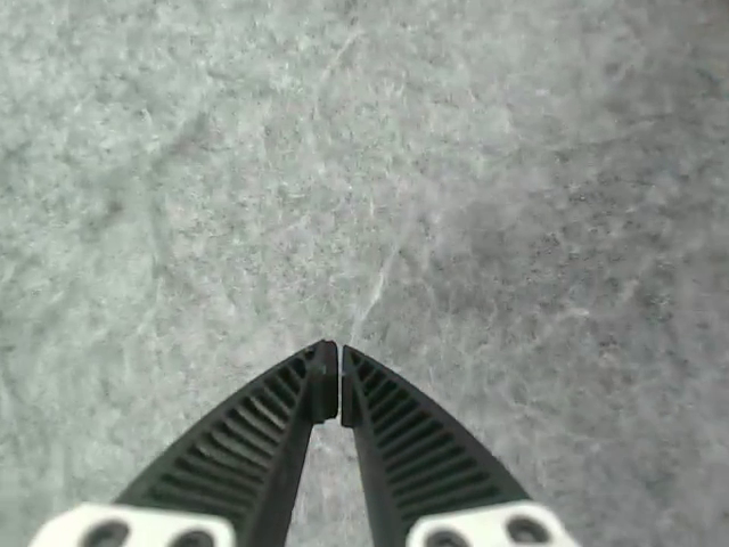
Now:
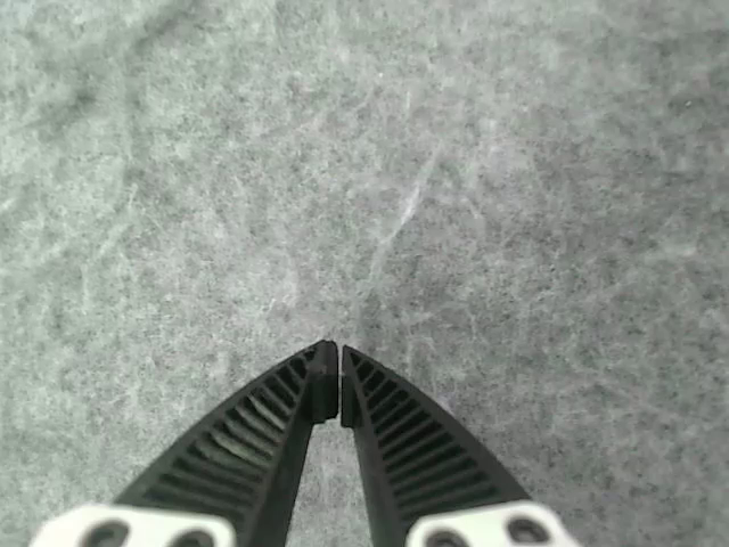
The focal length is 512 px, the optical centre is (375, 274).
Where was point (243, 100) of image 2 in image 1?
[243, 206]
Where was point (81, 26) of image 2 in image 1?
[108, 150]
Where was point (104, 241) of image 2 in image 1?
[139, 322]
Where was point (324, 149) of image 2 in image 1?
[309, 242]
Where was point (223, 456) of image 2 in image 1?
on the gripper
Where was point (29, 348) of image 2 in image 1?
[82, 411]
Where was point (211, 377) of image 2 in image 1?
hidden
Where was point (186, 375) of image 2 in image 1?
hidden
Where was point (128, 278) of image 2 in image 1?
[160, 351]
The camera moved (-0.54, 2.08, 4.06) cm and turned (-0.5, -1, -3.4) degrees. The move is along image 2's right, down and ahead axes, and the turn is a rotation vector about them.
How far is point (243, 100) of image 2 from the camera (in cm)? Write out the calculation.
Same point in image 1: (243, 206)
Lens distortion: small
Corrected for the turn = (243, 206) rotated by (0.5, 1, 3.4) degrees = (257, 194)
Shift in y = 194 - 100 = 94 px
Pixels from centre = 194 - 274 = -80 px
Depth = (focal length · move down - pixels from centre · move ahead) / shift = (512 · 2.08 - (-80) · 4.06) / 94 = (1064.96 - (-324.8)) / 94 = 1389.76 / 94 = 14.8 cm
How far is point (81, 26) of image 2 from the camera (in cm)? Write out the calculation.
Same point in image 1: (108, 150)
Lens distortion: small
Corrected for the turn = (108, 150) rotated by (0.5, 1, 3.4) degrees = (127, 131)
Shift in y = 131 - 26 = 105 px
Pixels from centre = 131 - 274 = -143 px
Depth = (focal length · move down - pixels from centre · move ahead) / shift = (512 · 2.08 - (-143) · 4.06) / 105 = (1064.96 - (-580.58)) / 105 = 1645.54 / 105 = 15.7 cm
